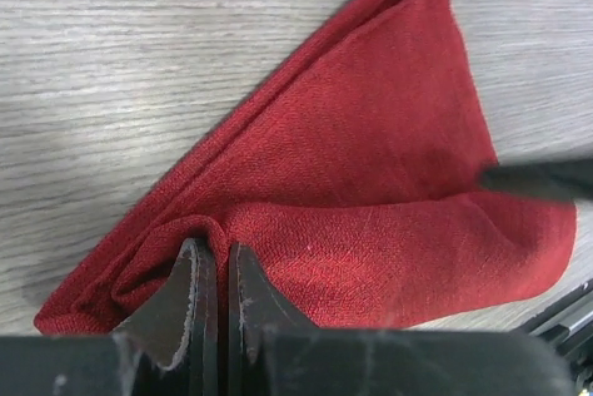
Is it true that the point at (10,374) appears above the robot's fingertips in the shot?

No.

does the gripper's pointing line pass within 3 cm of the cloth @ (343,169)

No

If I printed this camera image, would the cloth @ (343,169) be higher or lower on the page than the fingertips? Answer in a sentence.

The cloth @ (343,169) is higher in the camera image.

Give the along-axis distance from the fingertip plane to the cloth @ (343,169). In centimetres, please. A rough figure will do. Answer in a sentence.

In the gripper's forward direction, the gap from the tips to the cloth @ (343,169) measures 5 cm.

